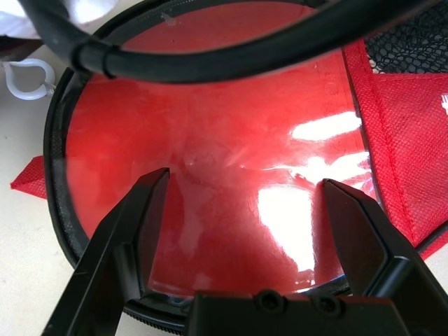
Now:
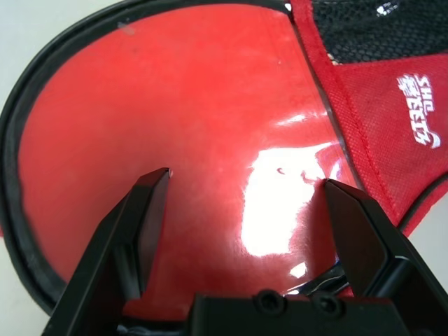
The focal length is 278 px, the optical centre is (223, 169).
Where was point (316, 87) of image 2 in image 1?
[350, 96]
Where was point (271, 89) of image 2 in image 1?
[302, 93]
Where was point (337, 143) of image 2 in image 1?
[365, 157]
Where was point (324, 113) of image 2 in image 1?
[356, 124]
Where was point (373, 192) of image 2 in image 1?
[393, 212]
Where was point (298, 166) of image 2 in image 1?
[318, 176]
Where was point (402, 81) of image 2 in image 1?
[446, 99]
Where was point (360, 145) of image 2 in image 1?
[387, 162]
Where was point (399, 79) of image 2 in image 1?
[444, 96]
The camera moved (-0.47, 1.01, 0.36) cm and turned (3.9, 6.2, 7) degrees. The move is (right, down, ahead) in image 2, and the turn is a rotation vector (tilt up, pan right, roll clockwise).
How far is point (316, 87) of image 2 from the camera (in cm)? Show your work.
Match in image 1: (350, 96)
Lens distortion: small
Corrected for the turn = (350, 96) rotated by (-3.9, -6.2, -7) degrees = (306, 106)
Shift in y = 106 − 87 = 19 px
Pixels from centre = 106 − 169 = -63 px
Depth = (focal length × move down − pixels from centre × move ahead) ÷ shift = (278 × 1.01 − (-63) × 0.36) ÷ 19 = (280.78 − (-22.68)) ÷ 19 = 303.46 ÷ 19 = 16.0 cm
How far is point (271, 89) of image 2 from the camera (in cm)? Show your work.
Match in image 1: (302, 93)
Lens distortion: small
Corrected for the turn = (302, 93) rotated by (-3.9, -6.2, -7) degrees = (261, 108)
Shift in y = 108 − 89 = 19 px
Pixels from centre = 108 − 169 = -61 px
Depth = (focal length × move down − pixels from centre × move ahead) ÷ shift = (278 × 1.01 − (-61) × 0.36) ÷ 19 = (280.78 − (-21.96)) ÷ 19 = 302.74 ÷ 19 = 15.9 cm
